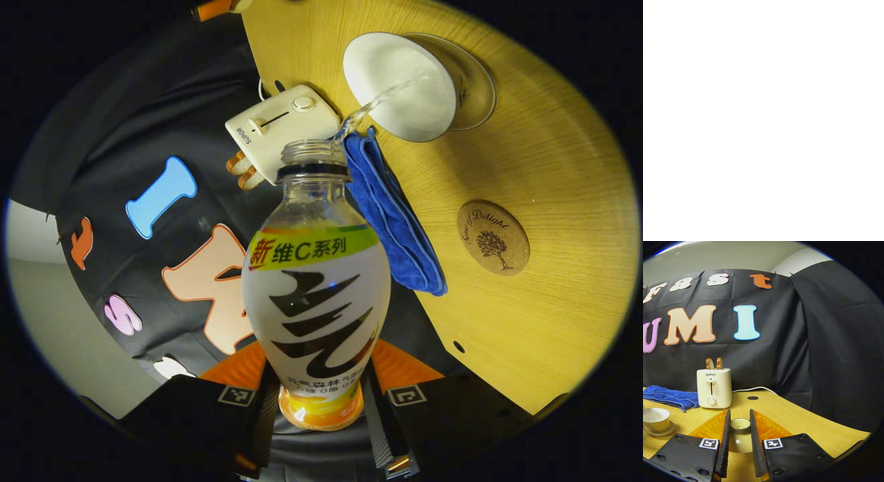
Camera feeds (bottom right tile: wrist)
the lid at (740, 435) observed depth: 9 cm.
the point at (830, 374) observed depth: 58 cm.
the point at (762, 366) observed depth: 72 cm.
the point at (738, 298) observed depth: 73 cm.
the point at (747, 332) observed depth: 72 cm.
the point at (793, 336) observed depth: 76 cm.
